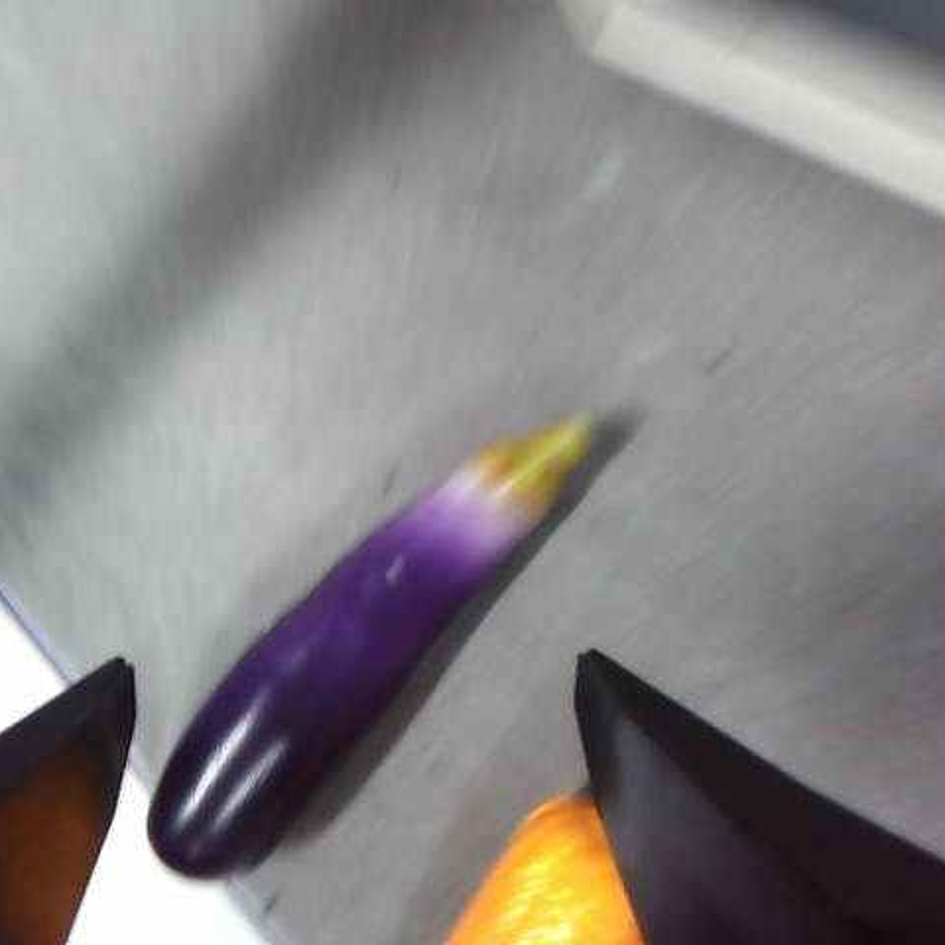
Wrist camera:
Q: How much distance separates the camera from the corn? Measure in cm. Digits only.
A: 23.4
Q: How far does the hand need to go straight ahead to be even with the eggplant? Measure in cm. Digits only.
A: 14.9
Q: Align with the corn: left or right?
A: right
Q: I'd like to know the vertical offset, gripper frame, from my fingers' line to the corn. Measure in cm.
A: 11.5 down
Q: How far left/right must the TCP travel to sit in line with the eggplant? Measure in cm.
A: 0.5 left
